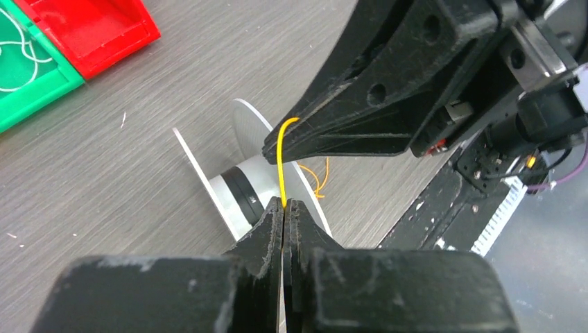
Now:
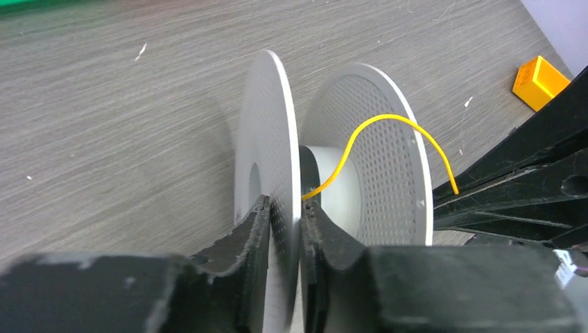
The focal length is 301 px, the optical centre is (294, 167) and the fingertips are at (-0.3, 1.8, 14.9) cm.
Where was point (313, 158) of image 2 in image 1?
[243, 174]
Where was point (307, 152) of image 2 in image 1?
[238, 170]
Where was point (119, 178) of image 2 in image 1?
[134, 218]
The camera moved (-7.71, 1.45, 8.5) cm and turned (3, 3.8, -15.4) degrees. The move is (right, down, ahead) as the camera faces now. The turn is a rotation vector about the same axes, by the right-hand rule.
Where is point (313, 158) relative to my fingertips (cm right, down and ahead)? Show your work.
In image 1: (243, 174)
Lens distortion: small
With the camera's turn undone = (243, 174) rotated by (-3, -3.8, 15.4) degrees = (220, 173)
Disparity in x = 220 − 313 = -93 px
Pixels from centre = 220 − 294 = -74 px
Depth = (focal length × move right − pixels from centre × move ahead) / disparity = (301 × (-7.71) − (-74) × 8.5) / (-93) = (-2320.71 − (-629)) / (-93) = -1691.71 / (-93) = 18.2 cm
Right of the camera = (x − centre x) × depth / focal length = (313 − 294) × 18.2 / 301 = 1.1 cm
Down from the camera = (y − centre y) × depth / focal length = (158 − 167) × 18.2 / 301 = -0.5 cm
Offset = (right, down, depth) − fingertips = (1.1, -0.5, 18.2) − (-0.3, 1.8, 14.9) = (1.4, -2.3, 3.3) cm
Between the fingers? no
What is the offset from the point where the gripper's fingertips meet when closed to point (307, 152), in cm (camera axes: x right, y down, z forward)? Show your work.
In image 1: (238, 170)
Lens distortion: small
With the camera's turn undone = (238, 170) rotated by (-3, -3.8, 15.4) degrees = (216, 168)
Disparity in x = 216 − 307 = -91 px
Pixels from centre = 216 − 294 = -78 px
Depth = (focal length × move right − pixels from centre × move ahead) / disparity = (301 × (-7.71) − (-78) × 8.5) / (-91) = (-2320.71 − (-663)) / (-91) = -1657.71 / (-91) = 18.2 cm
Right of the camera = (x − centre x) × depth / focal length = (307 − 294) × 18.2 / 301 = 0.8 cm
Down from the camera = (y − centre y) × depth / focal length = (152 − 167) × 18.2 / 301 = -0.9 cm
Offset = (right, down, depth) − fingertips = (0.8, -0.9, 18.2) − (-0.3, 1.8, 14.9) = (1.1, -2.7, 3.3) cm
Between the fingers? no
